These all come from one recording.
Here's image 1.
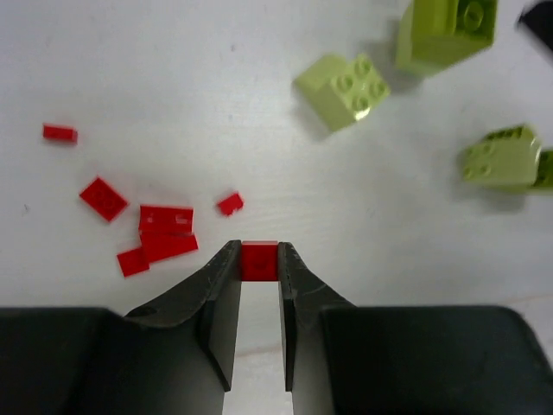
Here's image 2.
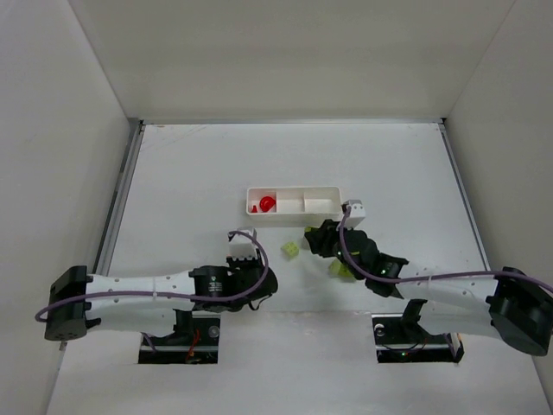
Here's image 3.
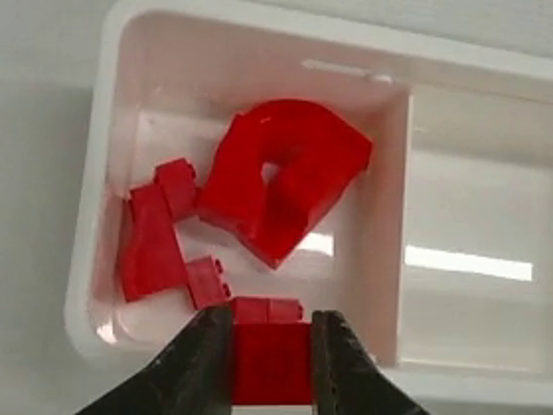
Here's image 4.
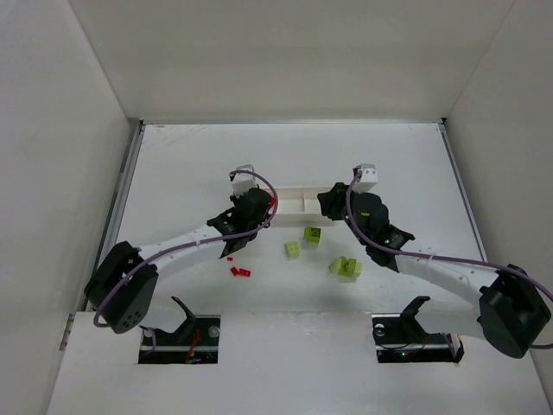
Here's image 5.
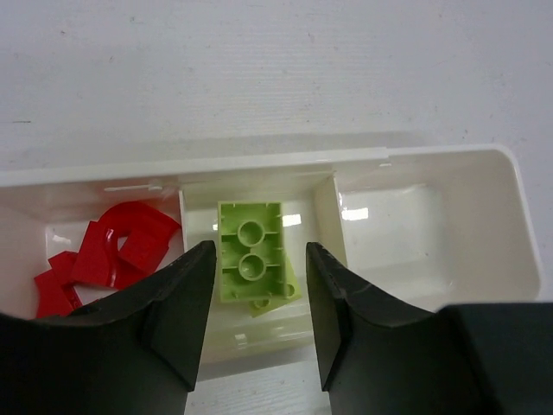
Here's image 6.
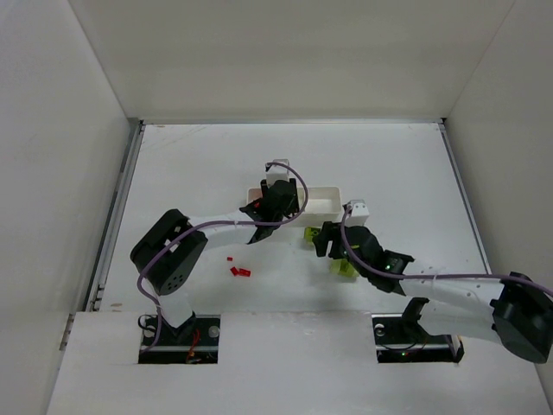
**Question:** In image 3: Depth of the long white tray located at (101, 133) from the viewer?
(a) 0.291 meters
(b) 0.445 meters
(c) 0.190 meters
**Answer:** (c)

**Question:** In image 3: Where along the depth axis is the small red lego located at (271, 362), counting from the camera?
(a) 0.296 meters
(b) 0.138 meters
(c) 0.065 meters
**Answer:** (b)

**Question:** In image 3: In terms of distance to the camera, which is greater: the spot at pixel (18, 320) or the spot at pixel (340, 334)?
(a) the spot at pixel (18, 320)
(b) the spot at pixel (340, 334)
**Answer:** (a)

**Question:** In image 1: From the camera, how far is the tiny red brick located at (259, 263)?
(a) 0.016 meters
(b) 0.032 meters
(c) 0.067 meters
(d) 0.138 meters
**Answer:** (d)

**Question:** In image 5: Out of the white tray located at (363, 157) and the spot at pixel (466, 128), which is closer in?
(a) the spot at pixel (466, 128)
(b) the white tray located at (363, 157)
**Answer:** (b)

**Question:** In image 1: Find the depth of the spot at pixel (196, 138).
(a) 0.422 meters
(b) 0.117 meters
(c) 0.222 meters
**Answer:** (c)

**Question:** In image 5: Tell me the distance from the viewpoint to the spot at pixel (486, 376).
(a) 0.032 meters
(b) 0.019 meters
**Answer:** (a)

